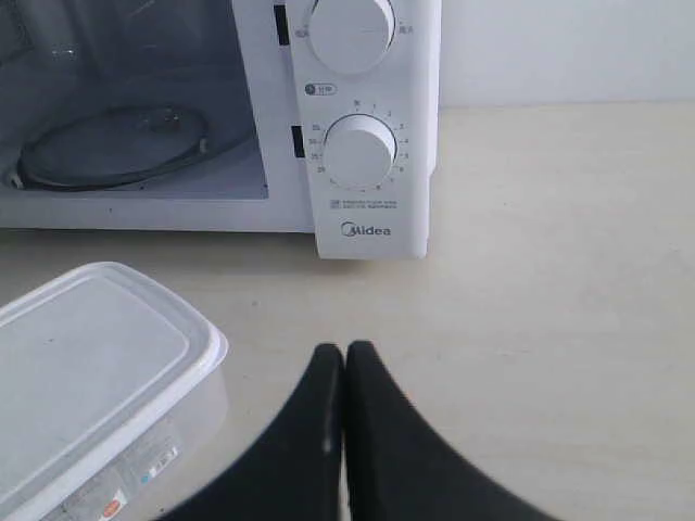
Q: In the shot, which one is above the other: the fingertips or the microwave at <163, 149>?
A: the microwave at <163, 149>
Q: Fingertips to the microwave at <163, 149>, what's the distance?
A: 40.4 cm
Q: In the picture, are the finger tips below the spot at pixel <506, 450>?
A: no
